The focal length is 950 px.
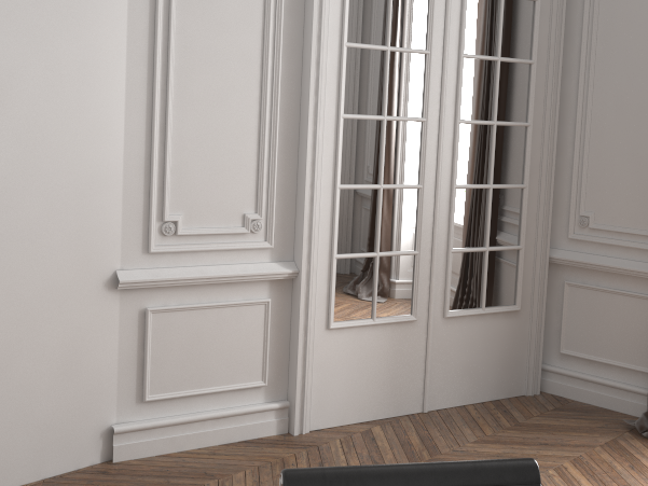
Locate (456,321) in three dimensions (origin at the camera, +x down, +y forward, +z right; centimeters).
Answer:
(41, 498, 69)

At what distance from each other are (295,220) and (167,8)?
3.68ft

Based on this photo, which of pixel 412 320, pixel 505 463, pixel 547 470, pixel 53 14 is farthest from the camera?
pixel 412 320

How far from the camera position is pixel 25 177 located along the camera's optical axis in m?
3.70

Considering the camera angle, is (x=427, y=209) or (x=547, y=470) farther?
(x=427, y=209)

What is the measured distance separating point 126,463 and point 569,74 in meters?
3.04

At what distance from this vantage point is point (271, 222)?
14.4 feet

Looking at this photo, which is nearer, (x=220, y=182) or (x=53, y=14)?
(x=53, y=14)

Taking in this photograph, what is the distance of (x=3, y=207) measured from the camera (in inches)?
144

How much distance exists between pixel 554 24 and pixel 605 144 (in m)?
0.71

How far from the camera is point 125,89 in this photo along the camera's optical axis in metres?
3.96

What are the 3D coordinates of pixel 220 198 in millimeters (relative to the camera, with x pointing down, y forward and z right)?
(-198, 4252, -457)

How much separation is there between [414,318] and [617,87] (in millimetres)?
1638

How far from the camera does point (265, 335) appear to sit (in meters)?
4.45

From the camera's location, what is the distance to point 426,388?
16.2ft

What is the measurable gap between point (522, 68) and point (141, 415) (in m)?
2.59

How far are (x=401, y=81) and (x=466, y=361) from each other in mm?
1535

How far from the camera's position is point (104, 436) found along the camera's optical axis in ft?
13.5

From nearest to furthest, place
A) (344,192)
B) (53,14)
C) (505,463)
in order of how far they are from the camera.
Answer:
(505,463) < (53,14) < (344,192)

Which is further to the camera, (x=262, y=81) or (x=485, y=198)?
(x=485, y=198)

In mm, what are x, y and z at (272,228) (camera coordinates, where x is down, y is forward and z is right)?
(-66, 4388, -235)

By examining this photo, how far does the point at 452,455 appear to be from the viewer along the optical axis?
435cm

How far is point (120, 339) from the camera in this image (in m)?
4.11
